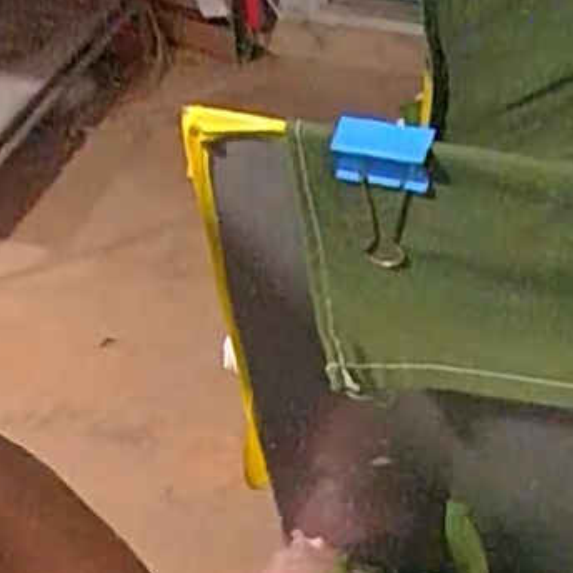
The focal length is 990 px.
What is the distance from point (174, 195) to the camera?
64.83 inches

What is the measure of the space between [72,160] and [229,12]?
17.55 inches

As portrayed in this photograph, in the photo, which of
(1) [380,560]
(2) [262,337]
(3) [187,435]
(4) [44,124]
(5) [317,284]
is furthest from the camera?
(4) [44,124]

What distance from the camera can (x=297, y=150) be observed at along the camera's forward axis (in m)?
0.331

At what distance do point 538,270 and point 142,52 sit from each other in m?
1.531

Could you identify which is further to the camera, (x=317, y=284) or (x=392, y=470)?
(x=392, y=470)

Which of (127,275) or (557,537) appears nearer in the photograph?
(557,537)

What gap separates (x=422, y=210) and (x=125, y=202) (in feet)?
4.631

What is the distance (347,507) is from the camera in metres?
0.524

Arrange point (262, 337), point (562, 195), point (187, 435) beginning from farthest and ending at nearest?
point (187, 435), point (262, 337), point (562, 195)

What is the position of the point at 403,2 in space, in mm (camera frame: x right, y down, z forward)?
(210, -506, 1812)

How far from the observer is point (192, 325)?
1.609 m

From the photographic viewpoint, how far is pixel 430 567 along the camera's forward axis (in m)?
0.541

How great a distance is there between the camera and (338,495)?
0.518 metres

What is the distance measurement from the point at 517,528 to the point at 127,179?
1327mm

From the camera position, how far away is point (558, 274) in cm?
34.2

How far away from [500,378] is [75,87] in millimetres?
1502

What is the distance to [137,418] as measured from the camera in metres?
1.600

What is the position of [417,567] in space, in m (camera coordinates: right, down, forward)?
(0.073, 0.157, 0.549)

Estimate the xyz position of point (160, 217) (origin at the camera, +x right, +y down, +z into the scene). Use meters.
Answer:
(-0.208, -0.114, 1.657)

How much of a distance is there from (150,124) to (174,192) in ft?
0.422

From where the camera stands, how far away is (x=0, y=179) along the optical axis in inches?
71.07

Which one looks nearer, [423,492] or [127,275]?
[423,492]
